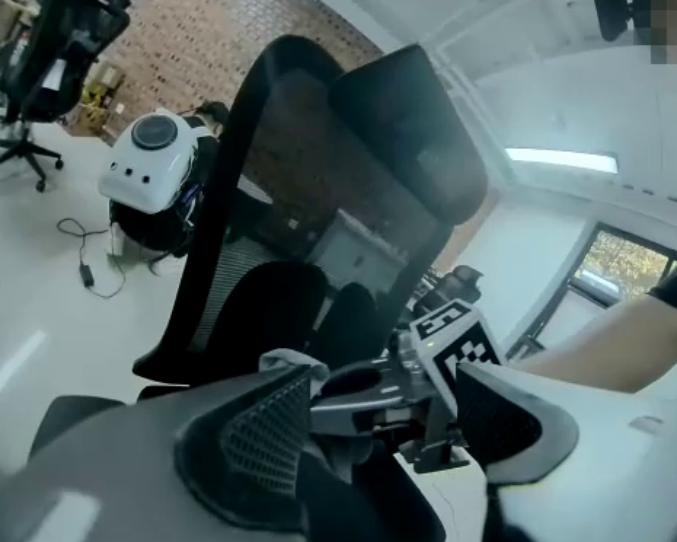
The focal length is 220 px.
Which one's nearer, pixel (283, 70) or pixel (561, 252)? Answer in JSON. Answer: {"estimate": "pixel (283, 70)"}
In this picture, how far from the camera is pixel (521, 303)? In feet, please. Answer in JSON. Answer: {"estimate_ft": 6.2}
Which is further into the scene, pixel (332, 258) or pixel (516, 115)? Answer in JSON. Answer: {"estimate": "pixel (516, 115)"}
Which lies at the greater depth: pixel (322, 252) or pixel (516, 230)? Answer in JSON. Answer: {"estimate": "pixel (516, 230)"}
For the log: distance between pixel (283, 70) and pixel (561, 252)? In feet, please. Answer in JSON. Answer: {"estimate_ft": 9.4}
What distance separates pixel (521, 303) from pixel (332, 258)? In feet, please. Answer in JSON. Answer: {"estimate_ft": 8.3}
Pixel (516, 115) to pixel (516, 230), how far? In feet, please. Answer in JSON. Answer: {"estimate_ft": 4.8}
